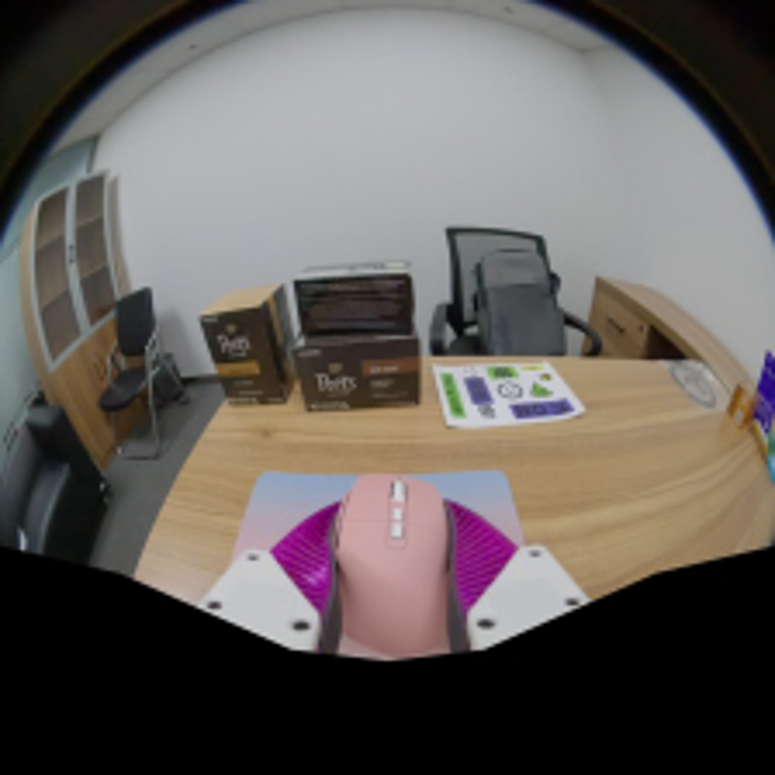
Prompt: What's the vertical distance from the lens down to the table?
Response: 24.8 cm

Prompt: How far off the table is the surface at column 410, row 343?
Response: 9.1 cm

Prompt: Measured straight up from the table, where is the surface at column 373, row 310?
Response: 12.9 cm

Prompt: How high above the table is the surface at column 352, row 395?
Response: 2.6 cm

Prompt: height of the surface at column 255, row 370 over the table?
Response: 5.9 cm

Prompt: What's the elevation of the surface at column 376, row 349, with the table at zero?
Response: 8.7 cm

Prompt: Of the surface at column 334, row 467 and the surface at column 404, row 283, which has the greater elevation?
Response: The surface at column 404, row 283

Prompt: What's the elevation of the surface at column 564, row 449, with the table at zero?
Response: 0.0 cm

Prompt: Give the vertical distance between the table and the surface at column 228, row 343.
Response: 10.5 cm

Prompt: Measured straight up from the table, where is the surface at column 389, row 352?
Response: 8.2 cm

